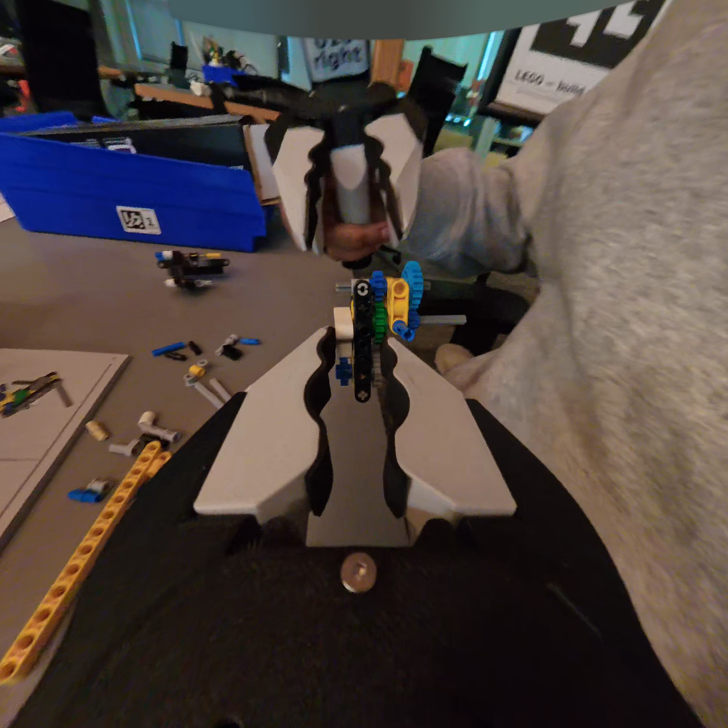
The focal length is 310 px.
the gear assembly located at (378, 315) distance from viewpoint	14 cm
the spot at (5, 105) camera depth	202 cm
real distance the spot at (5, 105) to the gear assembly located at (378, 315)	346 cm
